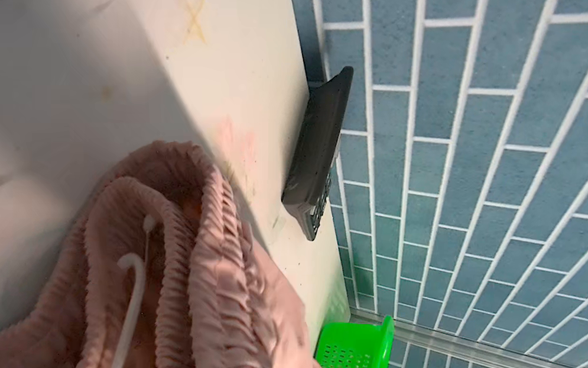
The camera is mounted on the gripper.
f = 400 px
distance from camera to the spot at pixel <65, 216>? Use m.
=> 0.152m
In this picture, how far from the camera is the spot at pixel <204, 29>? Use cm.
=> 23.5cm
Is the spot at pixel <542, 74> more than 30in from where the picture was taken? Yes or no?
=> No
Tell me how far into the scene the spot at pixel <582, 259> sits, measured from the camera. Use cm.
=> 53.8cm
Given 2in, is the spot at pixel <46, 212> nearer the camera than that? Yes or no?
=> No
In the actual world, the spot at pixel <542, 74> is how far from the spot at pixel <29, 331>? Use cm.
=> 38.9cm
